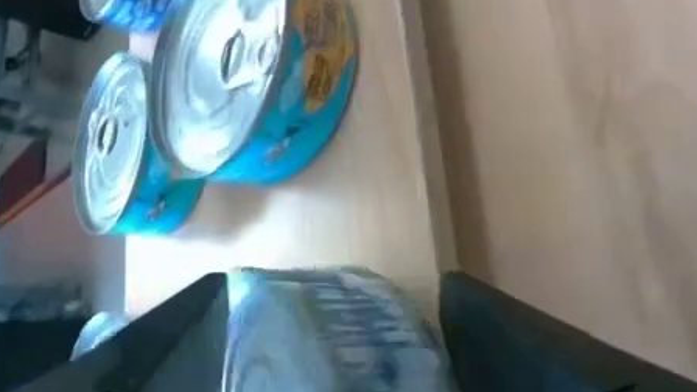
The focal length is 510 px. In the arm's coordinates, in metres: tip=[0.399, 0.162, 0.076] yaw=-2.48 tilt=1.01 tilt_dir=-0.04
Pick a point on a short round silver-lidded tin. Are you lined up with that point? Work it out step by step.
Short round silver-lidded tin: at (322, 391)
Going straight down, the gripper lands at: (340, 298)
Gap right in the picture ≈ 0.001 m
Gap up in the picture ≈ -0.018 m
Picture right, in the arm's axes = (cos(yaw), sin(yaw)) = (cos(-2.48), sin(-2.48)) = (-0.789, -0.614)
Picture up, in the arm's axes = (-sin(yaw), cos(yaw)) = (0.614, -0.789)
Move = gap right × picture right + gap up × picture up = 0.001 × (-0.789, -0.614) + (-0.018) × (0.614, -0.789) = (-0.012, 0.014) m
New position = tip + move = (0.399, 0.162) + (-0.012, 0.014) = (0.387, 0.176) m
Length of the move = √((-0.012)² + 0.014²) = 0.018 m
Lined up (within 0.02 m)? 0.018 < 0.02, so yes
